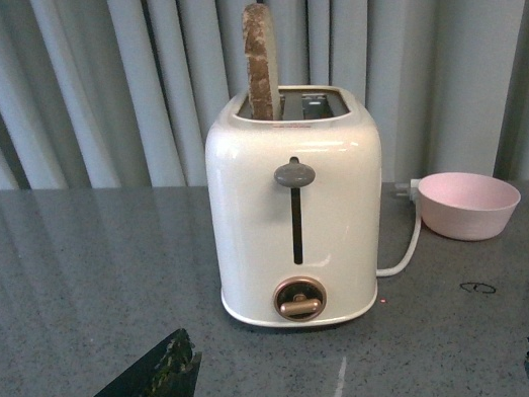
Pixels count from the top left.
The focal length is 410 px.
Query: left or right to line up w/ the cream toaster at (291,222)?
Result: Left
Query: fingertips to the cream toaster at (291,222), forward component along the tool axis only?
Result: 16.1 cm
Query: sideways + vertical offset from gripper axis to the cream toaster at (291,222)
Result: Left: 2.5 cm, then down: 4.8 cm
